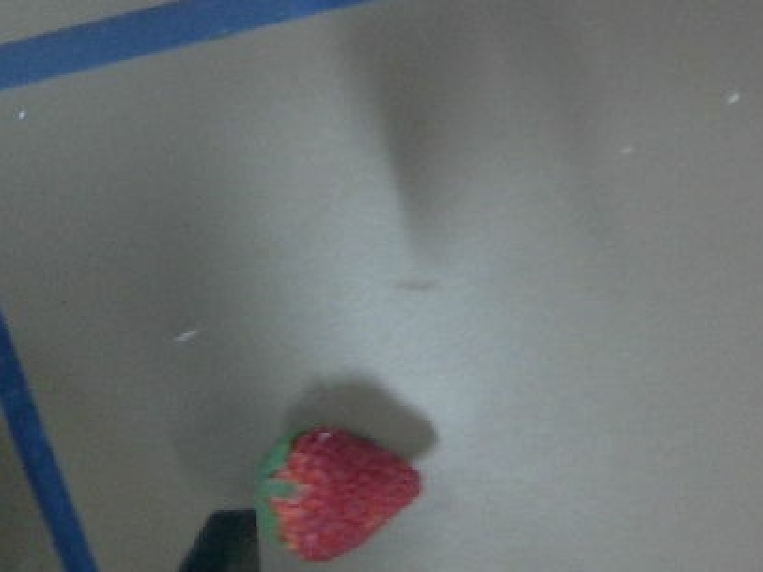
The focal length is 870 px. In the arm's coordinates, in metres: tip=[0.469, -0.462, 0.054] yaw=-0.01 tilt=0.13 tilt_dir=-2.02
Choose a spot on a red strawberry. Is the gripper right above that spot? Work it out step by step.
Red strawberry: pixel (333, 484)
Going straight down, the gripper lands at: (515, 406)
Offset right in the picture ≈ -0.042 m
Offset up in the picture ≈ -0.011 m
Picture right, in the arm's axes = (cos(yaw), sin(yaw)) = (cos(-0.01), sin(-0.01)) = (1.000, -0.010)
Picture up, in the arm's axes = (-sin(yaw), cos(yaw)) = (0.010, 1.000)
Move = offset right * picture right + offset up * picture up = -0.042 * (1.000, -0.010) + (-0.011) * (0.010, 1.000) = (-0.042, -0.011) m
Goal = tip + move = (0.469, -0.462) + (-0.042, -0.011) = (0.427, -0.473) m
Length of the move = sqrt((-0.042)^2 + (-0.011)^2) = 0.043 m
Lined up (within 0.02 m)? 0.043 >= 0.02, so no
